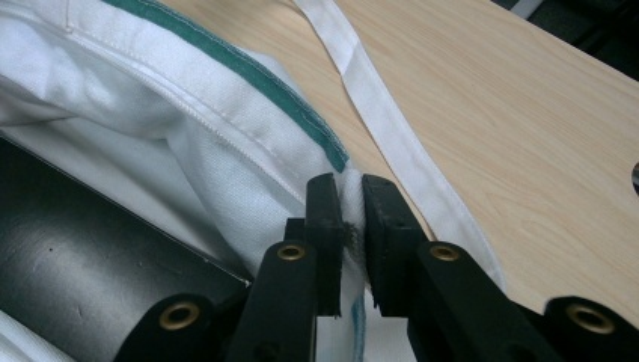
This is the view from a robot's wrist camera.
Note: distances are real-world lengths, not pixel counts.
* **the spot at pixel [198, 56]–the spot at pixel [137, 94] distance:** 4 centimetres
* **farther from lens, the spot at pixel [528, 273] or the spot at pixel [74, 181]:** the spot at pixel [528, 273]
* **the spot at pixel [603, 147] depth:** 23 centimetres
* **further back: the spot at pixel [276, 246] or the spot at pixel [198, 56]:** the spot at pixel [198, 56]
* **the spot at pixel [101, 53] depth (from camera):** 13 centimetres
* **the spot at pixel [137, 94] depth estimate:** 14 centimetres
